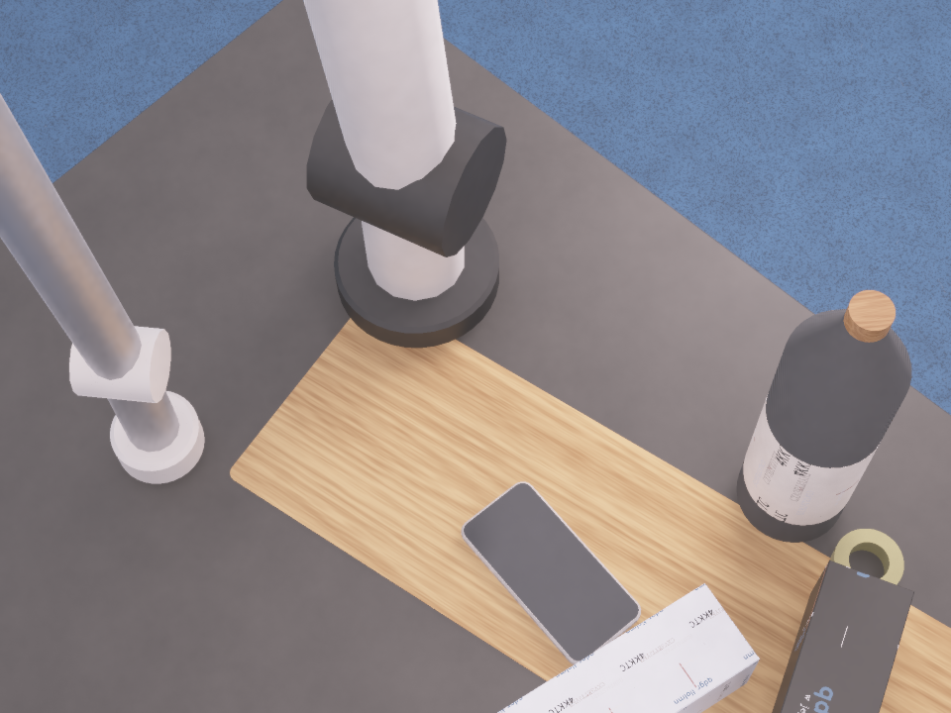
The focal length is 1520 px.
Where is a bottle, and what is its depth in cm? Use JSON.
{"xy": [823, 418], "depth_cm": 103.2}
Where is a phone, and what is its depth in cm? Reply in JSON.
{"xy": [551, 572], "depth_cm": 121.7}
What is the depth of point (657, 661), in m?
1.122
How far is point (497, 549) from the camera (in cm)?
122.7
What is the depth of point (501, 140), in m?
1.189
